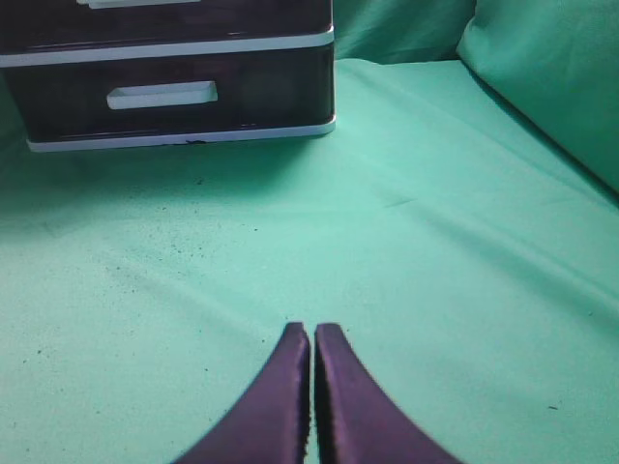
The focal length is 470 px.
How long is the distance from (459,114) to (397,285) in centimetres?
27.2

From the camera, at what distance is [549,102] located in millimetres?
447

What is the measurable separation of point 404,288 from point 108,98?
0.327 meters

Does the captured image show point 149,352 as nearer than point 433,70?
Yes

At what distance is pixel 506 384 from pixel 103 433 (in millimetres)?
208

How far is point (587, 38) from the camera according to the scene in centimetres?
39.0

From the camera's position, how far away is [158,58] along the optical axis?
0.453 meters

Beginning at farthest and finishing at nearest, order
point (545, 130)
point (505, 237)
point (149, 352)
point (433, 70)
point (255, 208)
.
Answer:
point (433, 70)
point (545, 130)
point (255, 208)
point (505, 237)
point (149, 352)

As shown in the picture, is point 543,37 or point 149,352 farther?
point 543,37

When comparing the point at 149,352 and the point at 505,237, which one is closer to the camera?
the point at 149,352

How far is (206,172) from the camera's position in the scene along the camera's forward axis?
0.449m

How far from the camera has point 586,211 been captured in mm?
360

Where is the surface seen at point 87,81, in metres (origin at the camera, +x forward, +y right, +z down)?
(0.469, -0.220, -0.130)

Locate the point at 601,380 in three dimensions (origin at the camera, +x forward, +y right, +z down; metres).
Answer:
(0.246, 0.149, 0.085)

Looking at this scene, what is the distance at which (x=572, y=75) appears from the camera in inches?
16.22

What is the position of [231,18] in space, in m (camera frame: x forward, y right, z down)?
(0.432, -0.073, -0.177)

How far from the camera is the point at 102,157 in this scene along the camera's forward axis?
0.490m

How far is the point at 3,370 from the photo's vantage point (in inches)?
10.92

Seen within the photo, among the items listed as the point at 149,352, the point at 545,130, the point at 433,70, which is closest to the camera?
the point at 149,352

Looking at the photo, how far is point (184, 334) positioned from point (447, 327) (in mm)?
158

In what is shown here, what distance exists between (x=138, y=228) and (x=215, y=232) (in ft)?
0.212

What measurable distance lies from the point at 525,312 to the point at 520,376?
0.046 m

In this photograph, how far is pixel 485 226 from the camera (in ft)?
1.163
